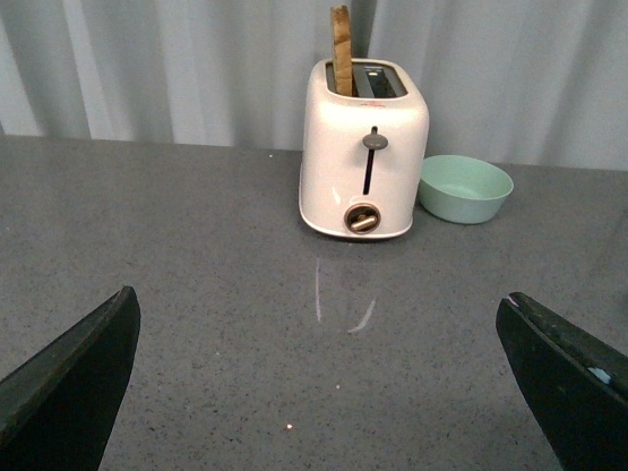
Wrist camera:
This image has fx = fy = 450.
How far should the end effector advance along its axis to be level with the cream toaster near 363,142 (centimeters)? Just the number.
33.7
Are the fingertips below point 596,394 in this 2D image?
No.
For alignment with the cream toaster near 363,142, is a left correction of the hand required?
No.
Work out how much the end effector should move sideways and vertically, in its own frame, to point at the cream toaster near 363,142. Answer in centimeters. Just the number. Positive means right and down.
[7.8, 9.2]
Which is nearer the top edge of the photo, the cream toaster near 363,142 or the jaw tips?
The cream toaster near 363,142.
